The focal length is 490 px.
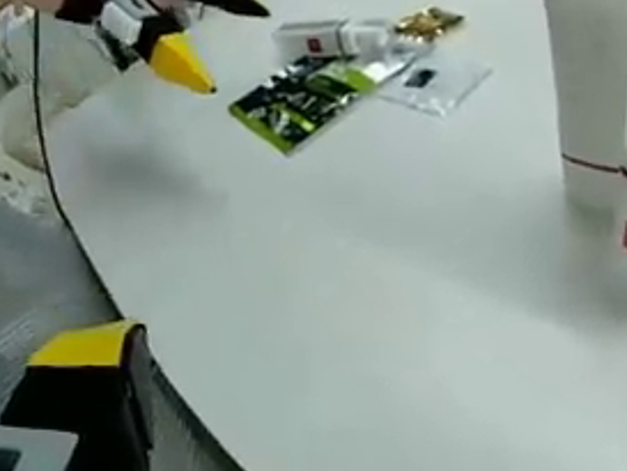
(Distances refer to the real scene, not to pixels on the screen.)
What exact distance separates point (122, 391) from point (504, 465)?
14.8 cm

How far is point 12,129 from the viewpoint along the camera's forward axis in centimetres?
140.0

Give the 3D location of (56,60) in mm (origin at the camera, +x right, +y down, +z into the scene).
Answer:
(-1010, -587, 1595)

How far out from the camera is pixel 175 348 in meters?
0.271

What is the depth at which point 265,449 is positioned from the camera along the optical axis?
0.698 ft

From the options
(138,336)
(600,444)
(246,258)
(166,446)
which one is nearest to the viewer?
(138,336)

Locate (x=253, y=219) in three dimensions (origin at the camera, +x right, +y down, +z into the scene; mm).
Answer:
(-39, -10, 321)

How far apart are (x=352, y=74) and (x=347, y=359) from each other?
0.257 meters

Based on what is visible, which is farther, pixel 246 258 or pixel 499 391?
pixel 246 258

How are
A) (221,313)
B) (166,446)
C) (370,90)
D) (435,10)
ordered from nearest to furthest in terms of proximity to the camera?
(166,446), (221,313), (370,90), (435,10)

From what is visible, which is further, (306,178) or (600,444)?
(306,178)

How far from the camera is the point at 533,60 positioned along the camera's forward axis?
1.063 feet

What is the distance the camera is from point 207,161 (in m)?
0.388

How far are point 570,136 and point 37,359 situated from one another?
0.221 m

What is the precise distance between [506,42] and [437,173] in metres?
0.158

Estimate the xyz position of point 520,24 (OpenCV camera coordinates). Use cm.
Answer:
(17.8, -18.0, 36.6)

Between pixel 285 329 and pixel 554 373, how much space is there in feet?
0.437

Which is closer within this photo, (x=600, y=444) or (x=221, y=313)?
(x=600, y=444)

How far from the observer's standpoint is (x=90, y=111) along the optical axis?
56.5cm

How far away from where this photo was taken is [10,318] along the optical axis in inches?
10.61

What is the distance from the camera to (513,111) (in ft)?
0.975

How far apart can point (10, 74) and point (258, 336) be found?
1915 mm

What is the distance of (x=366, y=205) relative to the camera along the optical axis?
0.292m
